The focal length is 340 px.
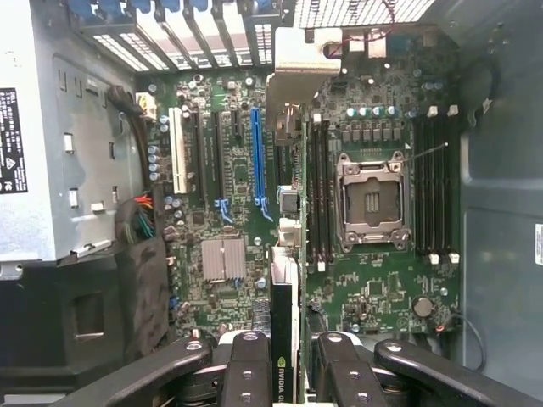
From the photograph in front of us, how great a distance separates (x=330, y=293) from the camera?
1.169 ft

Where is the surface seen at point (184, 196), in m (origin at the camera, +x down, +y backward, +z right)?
(-0.012, -0.351, -0.090)

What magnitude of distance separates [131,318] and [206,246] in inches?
4.43

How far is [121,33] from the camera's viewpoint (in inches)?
9.69

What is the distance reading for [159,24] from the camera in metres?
0.238

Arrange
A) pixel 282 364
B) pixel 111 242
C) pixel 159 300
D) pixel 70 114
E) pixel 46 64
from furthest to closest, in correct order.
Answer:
pixel 159 300
pixel 111 242
pixel 70 114
pixel 46 64
pixel 282 364

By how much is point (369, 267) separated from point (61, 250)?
0.917 feet

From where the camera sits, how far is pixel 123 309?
24.7cm

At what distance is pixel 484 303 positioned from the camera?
1.024ft

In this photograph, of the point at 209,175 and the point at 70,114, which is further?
the point at 209,175

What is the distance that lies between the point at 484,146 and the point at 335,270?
185mm

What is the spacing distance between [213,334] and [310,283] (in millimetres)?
120

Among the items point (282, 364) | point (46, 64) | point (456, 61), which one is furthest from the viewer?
point (456, 61)

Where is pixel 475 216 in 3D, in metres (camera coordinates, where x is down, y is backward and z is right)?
(0.009, -0.321, 0.199)

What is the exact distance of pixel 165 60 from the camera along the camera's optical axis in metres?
0.309

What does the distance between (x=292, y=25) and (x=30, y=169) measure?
0.234 m

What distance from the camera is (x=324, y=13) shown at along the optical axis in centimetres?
27.4

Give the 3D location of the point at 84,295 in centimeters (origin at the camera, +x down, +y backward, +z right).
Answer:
(5.9, -22.3, -12.5)

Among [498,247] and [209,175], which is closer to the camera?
[498,247]

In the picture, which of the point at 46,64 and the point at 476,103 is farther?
the point at 476,103

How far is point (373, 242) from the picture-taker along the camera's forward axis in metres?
0.347

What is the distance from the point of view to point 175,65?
0.324 m

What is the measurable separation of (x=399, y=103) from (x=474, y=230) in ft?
0.481
